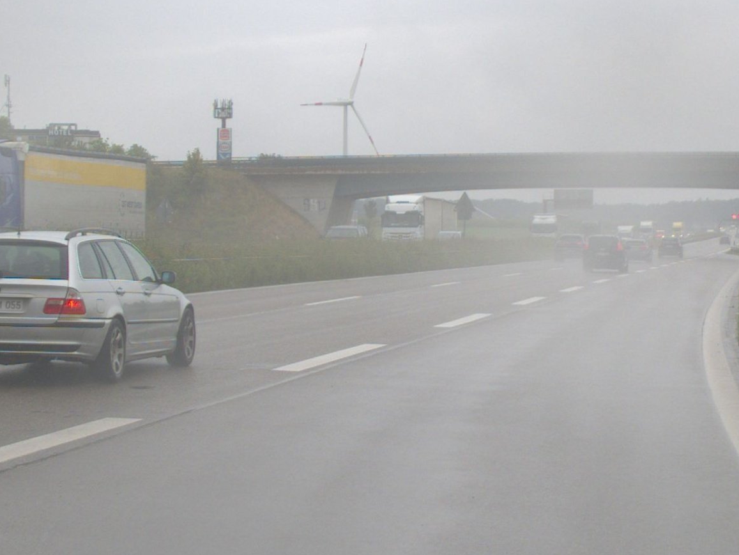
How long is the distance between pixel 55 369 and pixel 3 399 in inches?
19.4

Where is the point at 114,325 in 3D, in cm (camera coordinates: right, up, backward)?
(-237, -44, -2027)

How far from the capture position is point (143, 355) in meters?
20.8

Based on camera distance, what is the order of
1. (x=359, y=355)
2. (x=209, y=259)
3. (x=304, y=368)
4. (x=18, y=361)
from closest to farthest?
(x=18, y=361)
(x=304, y=368)
(x=359, y=355)
(x=209, y=259)

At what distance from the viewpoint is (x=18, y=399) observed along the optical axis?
18.3 metres

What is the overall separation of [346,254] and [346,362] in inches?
1756

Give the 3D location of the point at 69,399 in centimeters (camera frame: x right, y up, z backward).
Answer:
(-250, -101, -1826)

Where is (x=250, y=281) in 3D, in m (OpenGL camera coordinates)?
(-3.00, -0.10, -55.27)

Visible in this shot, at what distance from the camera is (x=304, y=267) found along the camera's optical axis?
62.1m

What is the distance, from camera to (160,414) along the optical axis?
17.1 metres

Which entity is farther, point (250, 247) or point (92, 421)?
point (250, 247)

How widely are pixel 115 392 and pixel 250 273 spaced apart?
120ft

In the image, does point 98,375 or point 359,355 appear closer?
point 98,375

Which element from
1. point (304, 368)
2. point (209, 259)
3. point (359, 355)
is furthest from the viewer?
point (209, 259)

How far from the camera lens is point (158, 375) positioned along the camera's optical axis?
20739 millimetres

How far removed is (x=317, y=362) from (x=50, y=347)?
234 inches

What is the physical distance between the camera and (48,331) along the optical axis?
18.3m

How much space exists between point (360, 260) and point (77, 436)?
55713 mm

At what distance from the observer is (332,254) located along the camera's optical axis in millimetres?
67105

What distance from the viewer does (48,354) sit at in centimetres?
1836

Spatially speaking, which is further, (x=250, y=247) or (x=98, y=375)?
(x=250, y=247)

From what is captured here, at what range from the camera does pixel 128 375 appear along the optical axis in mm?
21024

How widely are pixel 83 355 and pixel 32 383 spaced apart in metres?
0.67
